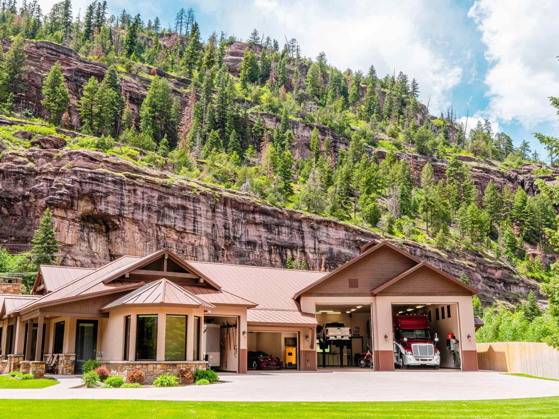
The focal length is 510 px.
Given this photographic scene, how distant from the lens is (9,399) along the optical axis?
44.8 feet

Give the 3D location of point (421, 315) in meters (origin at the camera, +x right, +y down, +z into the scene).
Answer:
(9.35, 7.04, 34.03)

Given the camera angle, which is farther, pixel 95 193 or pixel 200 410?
pixel 95 193

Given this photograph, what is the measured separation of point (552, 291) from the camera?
1133cm

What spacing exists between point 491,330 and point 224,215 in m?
35.7

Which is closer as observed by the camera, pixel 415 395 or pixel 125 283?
pixel 415 395

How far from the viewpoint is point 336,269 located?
31.1 metres

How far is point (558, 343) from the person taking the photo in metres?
11.3

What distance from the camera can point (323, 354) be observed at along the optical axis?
35448 millimetres

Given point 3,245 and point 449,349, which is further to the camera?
point 3,245

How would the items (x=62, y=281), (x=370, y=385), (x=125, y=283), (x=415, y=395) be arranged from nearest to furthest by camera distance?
1. (x=415, y=395)
2. (x=370, y=385)
3. (x=125, y=283)
4. (x=62, y=281)

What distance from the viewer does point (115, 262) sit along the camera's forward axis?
31365mm

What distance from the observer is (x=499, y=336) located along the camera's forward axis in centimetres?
4762

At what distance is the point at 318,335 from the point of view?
3506cm

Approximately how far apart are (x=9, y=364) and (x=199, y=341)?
442 inches

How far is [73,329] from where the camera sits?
24959mm

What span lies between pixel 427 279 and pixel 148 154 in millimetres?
57368

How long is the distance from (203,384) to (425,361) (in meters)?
16.7

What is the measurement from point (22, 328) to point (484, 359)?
97.0 feet

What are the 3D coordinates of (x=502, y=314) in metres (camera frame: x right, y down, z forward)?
(22.56, 10.75, 52.53)

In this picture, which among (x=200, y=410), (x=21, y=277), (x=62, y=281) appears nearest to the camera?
(x=200, y=410)

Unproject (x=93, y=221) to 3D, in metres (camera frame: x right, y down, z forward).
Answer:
(-23.11, 1.46, 61.71)

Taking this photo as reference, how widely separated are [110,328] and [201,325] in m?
4.25
